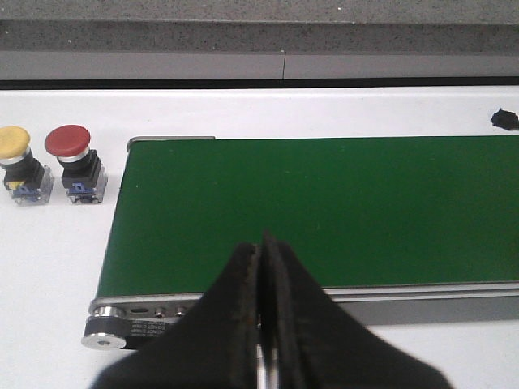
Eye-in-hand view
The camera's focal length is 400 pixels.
- Locate the green belt and estimate the distance from the camera (centimeters). (Use 'not visible' if it's out of view.)
= (325, 210), 32.2 centimeters
- From the jaws, how far left or right is the red button located at (73, 154) in centimeters? (Use 'not visible' if it's out of view.)
= left by 15.8
